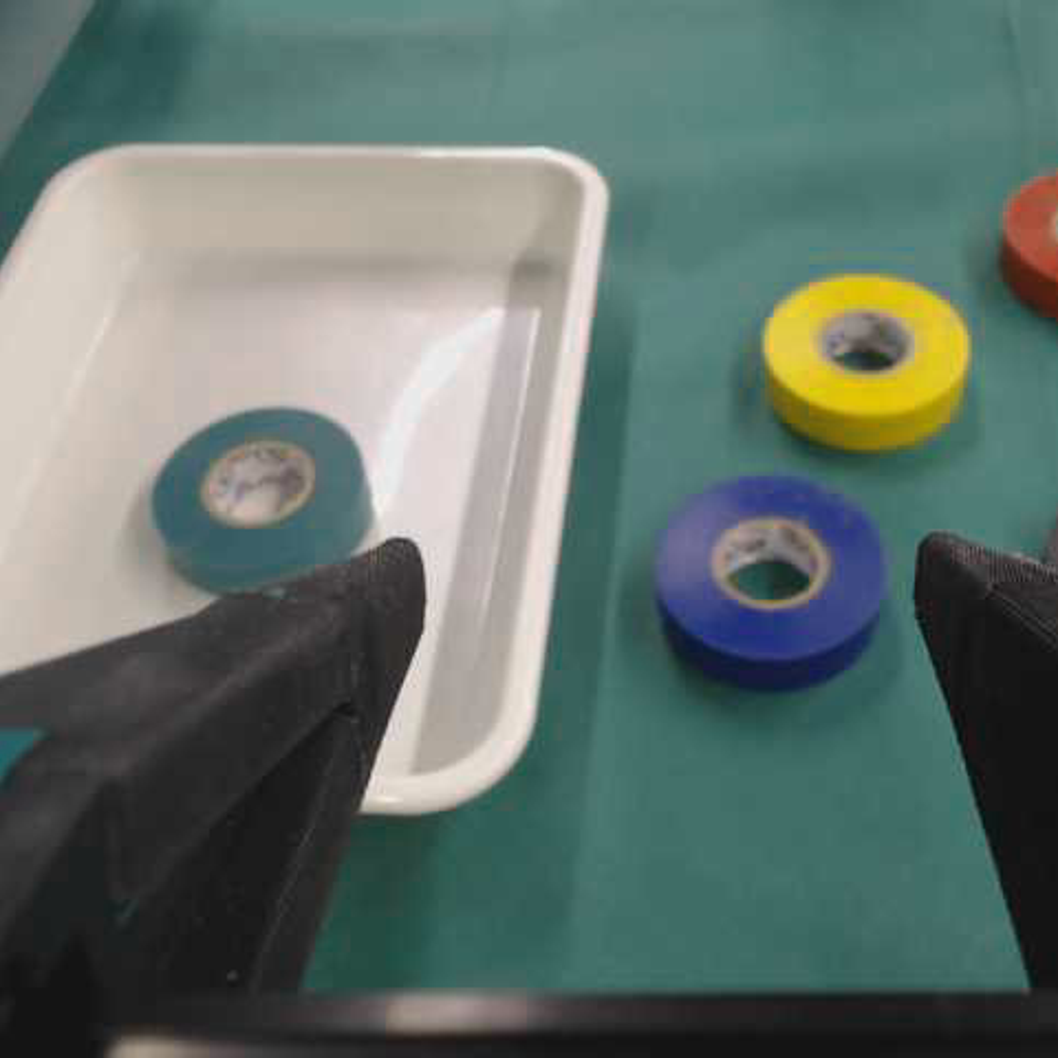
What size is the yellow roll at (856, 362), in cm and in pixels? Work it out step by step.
True size: about 7.2 cm
Edge pixels: (765, 362), (966, 362)
Size in the image = 966 - 765 = 201 px
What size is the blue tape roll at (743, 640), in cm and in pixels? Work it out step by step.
True size: about 7.2 cm
Edge pixels: (657, 583), (884, 583)
Size in the image = 884 - 657 = 227 px
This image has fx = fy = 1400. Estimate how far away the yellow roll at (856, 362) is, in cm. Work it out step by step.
Distance from the camera = focal length * true size / size in the image = 1400 * 7.2 / 201 = 50.1 cm
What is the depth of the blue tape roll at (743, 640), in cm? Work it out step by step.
Distance from the camera = focal length * true size / size in the image = 1400 * 7.2 / 227 = 44.4 cm
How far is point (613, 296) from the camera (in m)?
0.563
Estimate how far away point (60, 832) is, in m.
0.089
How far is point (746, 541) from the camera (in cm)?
46.3
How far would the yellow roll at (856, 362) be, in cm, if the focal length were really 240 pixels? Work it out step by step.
Distance from the camera = focal length * true size / size in the image = 240 * 7.2 / 201 = 8.6 cm
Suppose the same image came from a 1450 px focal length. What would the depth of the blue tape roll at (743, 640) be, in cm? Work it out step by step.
Distance from the camera = focal length * true size / size in the image = 1450 * 7.2 / 227 = 46.0 cm
